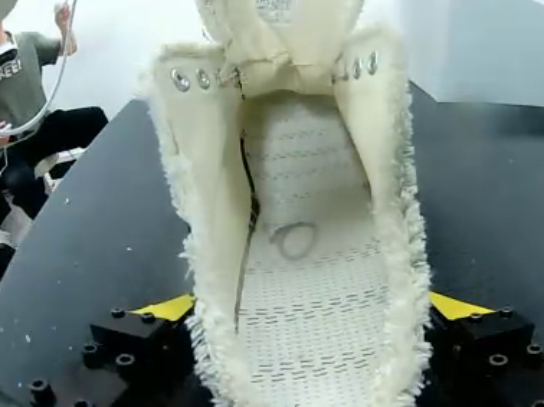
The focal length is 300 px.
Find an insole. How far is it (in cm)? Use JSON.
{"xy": [311, 307], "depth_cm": 11.5}
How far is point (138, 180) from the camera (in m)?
0.20
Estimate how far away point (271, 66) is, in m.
0.17
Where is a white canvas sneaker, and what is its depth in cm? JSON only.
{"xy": [274, 308], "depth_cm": 11.5}
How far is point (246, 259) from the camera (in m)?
0.13
